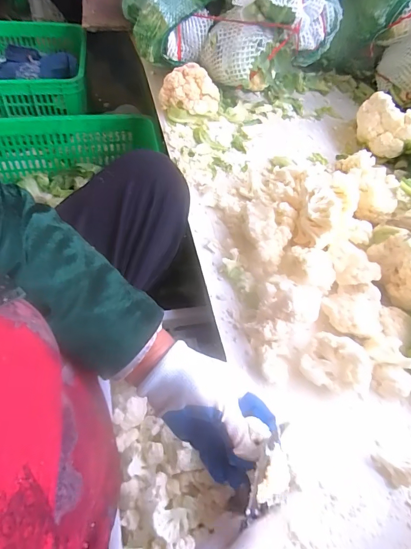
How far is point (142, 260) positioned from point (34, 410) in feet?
0.968

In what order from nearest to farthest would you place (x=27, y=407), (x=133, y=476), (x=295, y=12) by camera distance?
(x=27, y=407) < (x=133, y=476) < (x=295, y=12)

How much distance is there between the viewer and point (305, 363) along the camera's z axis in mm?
521

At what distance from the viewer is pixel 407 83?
84.9 cm

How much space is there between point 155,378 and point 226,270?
261 millimetres

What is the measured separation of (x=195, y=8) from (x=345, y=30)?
0.368 m

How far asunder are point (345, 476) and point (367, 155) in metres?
0.554

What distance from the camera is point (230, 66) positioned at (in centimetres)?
73.9

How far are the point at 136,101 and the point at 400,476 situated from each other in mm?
1294

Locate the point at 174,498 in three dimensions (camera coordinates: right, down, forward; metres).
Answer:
(-0.047, 0.291, 0.547)

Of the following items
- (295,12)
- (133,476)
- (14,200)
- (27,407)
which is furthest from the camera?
(295,12)

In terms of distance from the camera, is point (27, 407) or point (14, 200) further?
point (14, 200)

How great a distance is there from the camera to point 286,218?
59.0 centimetres

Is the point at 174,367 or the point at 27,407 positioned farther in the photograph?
the point at 174,367

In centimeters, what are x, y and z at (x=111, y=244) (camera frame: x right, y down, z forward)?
(-13.6, -4.8, 51.3)

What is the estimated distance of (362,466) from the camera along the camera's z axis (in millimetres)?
509

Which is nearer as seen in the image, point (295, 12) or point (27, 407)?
point (27, 407)

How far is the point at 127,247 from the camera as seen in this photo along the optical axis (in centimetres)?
51.8

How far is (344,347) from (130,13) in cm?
99.3

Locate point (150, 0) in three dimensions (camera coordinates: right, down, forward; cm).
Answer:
(-12.0, -58.8, 70.9)

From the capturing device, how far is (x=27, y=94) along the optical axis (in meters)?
0.938

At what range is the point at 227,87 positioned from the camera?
31.89 inches

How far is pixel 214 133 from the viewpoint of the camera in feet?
2.507
